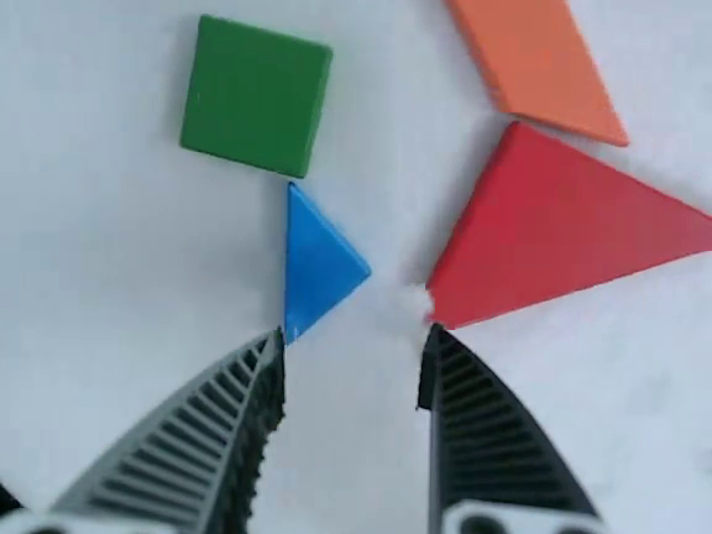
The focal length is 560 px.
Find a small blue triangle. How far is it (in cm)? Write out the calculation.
Pixel: (317, 263)
Edge pixels: (286, 263), (368, 265)
Size in pixels = √((368 - 286)² + (265 - 263)²) = 82 px
Real size ≈ 2.4 cm
Depth = focal length × real size / size in pixels = 560 × 2.4 / 82 = 16.4 cm
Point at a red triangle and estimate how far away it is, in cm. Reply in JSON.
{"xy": [564, 233], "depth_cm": 15.1}
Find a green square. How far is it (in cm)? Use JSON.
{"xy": [255, 97], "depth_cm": 14.7}
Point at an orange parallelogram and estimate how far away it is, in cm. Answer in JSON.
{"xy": [527, 41], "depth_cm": 14.3}
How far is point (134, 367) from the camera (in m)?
0.18
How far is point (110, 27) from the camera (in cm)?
15.6
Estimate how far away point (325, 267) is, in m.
0.16
